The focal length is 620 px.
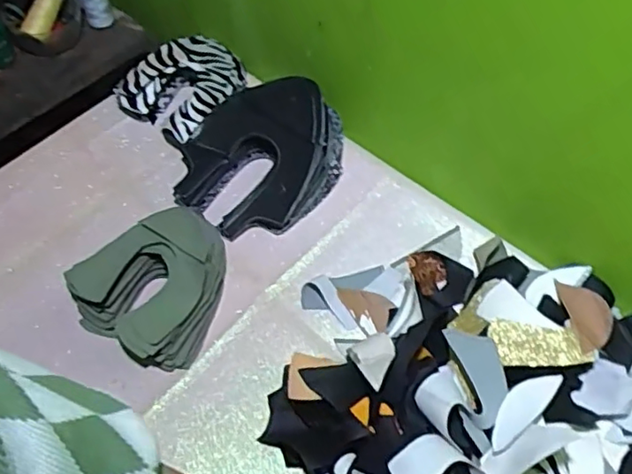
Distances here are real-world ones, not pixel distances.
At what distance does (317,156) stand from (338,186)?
0.068 meters

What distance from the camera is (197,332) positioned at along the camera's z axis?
747 millimetres

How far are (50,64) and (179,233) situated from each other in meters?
0.519

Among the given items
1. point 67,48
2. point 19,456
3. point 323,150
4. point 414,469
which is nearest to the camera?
point 19,456

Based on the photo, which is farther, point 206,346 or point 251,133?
point 251,133

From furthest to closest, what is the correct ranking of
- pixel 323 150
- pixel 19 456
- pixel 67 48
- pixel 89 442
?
pixel 67 48 > pixel 323 150 > pixel 89 442 > pixel 19 456

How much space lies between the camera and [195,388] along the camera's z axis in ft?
2.405

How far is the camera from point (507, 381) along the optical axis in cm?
70.0

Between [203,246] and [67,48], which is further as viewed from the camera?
[67,48]

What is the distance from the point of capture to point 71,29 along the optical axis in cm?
107.0

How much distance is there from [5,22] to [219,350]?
692 millimetres

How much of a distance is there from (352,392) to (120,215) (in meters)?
0.422

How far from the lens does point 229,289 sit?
2.658ft

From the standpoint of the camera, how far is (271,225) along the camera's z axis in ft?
2.780

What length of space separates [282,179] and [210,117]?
0.160m

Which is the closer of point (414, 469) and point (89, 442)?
point (89, 442)

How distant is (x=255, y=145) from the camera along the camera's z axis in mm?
901

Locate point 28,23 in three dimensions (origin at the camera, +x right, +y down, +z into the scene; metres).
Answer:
(-0.477, -0.355, 1.027)

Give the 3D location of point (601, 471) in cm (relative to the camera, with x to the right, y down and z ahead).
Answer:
(31.3, 25.7, 67.8)

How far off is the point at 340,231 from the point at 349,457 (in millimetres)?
326

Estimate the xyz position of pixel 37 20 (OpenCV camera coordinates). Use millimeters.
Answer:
(-459, -356, 1020)

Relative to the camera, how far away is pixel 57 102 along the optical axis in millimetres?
1068

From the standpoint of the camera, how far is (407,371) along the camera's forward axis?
0.675 m
